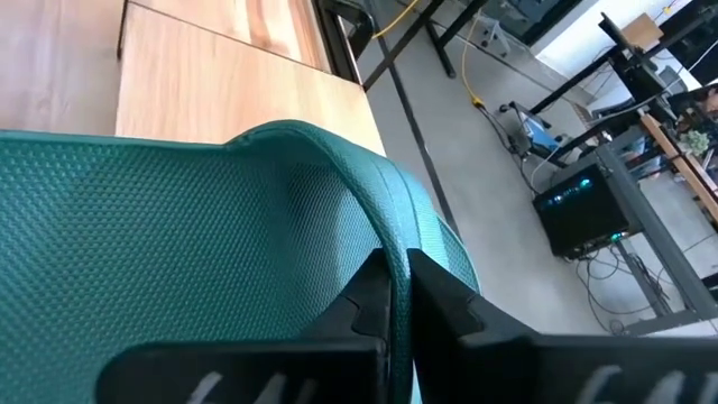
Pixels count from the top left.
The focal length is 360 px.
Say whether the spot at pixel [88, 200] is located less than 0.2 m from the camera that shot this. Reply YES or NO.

YES.

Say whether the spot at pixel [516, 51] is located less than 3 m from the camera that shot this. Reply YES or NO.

NO.

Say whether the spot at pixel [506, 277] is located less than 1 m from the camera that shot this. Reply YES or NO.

NO.

